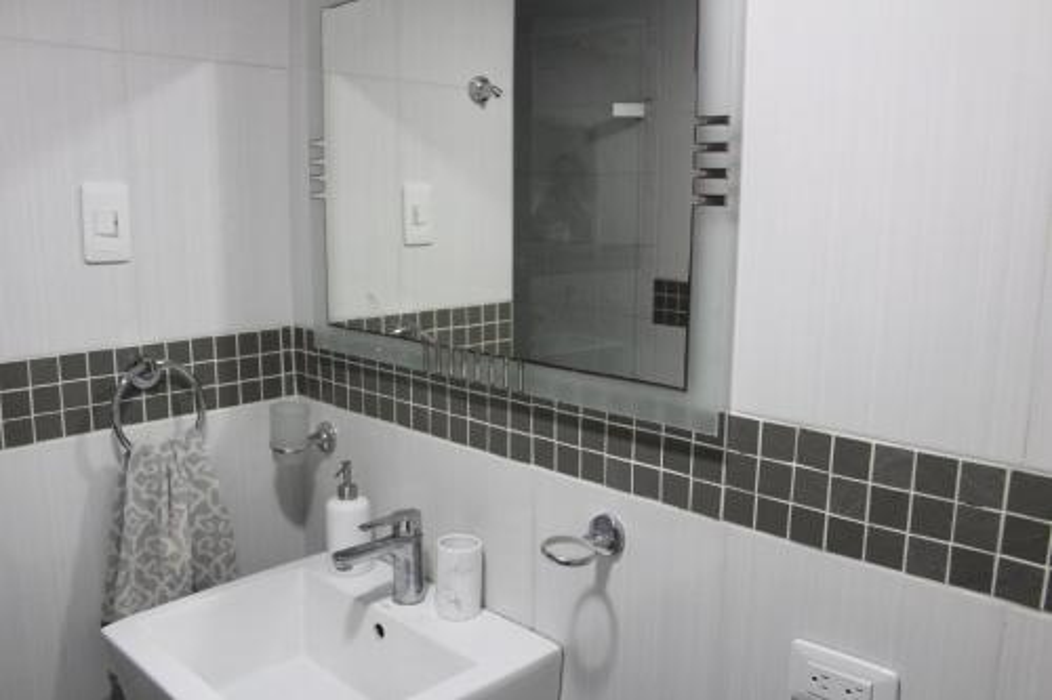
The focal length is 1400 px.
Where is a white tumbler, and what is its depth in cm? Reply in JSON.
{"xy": [459, 577], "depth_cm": 189.3}
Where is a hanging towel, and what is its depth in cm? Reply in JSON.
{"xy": [167, 528], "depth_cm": 198.3}
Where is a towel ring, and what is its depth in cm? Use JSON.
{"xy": [148, 381], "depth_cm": 202.4}
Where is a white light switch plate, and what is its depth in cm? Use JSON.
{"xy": [106, 223], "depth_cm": 194.7}
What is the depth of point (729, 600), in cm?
165.0
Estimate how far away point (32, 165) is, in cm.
187.7
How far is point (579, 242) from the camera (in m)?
1.743
